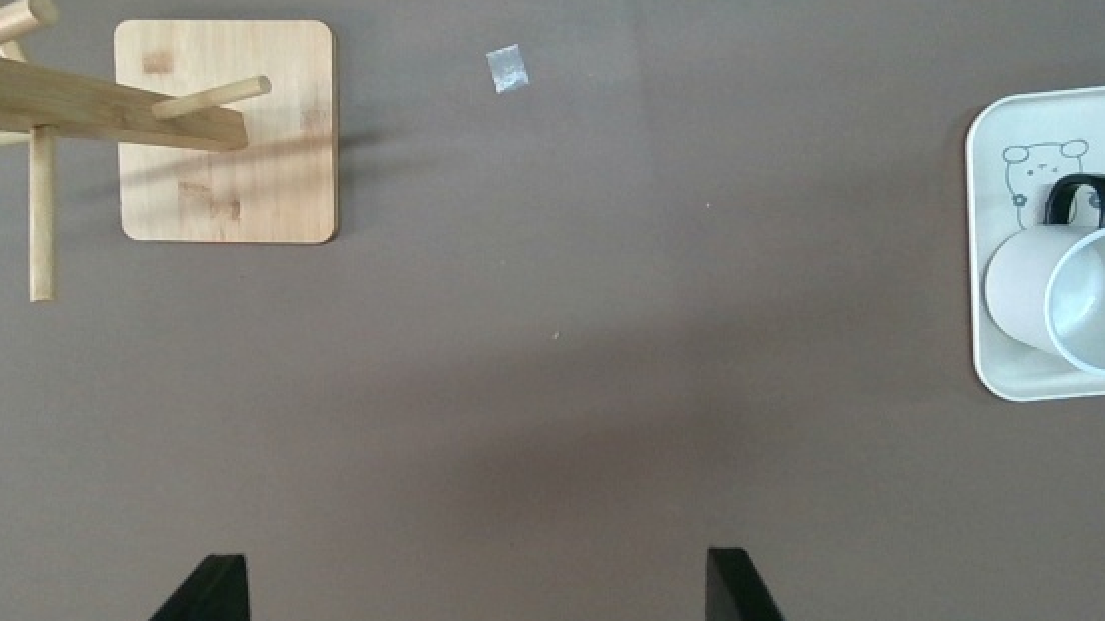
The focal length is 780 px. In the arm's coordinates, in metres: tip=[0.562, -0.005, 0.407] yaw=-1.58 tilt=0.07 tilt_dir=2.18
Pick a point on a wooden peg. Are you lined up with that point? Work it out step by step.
Wooden peg: pixel (29, 15)
Where the gripper would land: (548, 288)
Error right in the picture ≈ -0.145 m
Error up in the picture ≈ 0.134 m
Picture right, in the arm's axes = (cos(yaw), sin(yaw)) = (cos(-1.58), sin(-1.58)) = (-0.009, -1.000)
Picture up, in the arm's axes = (-sin(yaw), cos(yaw)) = (1.000, -0.009)
Move = error right × picture right + error up × picture up = -0.145 × (-0.009, -1.000) + 0.134 × (1.000, -0.009) = (0.135, 0.144) m
Target = tip + move = (0.562, -0.005) + (0.135, 0.144) = (0.697, 0.139) m
Distance to move = √(0.135² + 0.144²) = 0.197 m
Lined up (within 0.02 m)? 0.197 ≥ 0.02, so no
